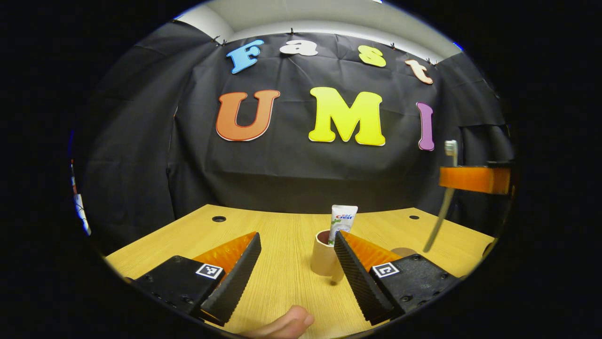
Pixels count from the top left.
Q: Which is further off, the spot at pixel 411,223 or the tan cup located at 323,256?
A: It would be the spot at pixel 411,223.
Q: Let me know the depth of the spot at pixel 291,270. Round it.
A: 25 centimeters.
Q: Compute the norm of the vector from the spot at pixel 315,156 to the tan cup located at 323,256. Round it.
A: About 45 centimeters.
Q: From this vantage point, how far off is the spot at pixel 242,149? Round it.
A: Roughly 58 centimeters from the viewpoint.
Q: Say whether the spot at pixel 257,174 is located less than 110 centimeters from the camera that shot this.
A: yep
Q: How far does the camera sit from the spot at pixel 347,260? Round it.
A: 10 centimeters or so.
